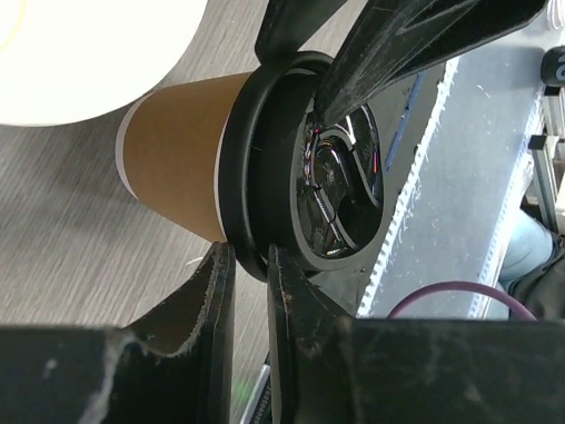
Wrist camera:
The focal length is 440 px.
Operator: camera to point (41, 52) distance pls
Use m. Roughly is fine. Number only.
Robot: 0.13
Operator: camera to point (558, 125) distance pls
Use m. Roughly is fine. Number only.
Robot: 0.89
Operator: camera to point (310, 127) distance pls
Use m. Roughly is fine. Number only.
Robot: 0.14
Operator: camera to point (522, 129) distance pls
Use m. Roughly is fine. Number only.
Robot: 0.76
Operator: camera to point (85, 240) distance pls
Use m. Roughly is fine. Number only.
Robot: 0.20
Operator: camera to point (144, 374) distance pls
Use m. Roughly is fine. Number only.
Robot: 0.04
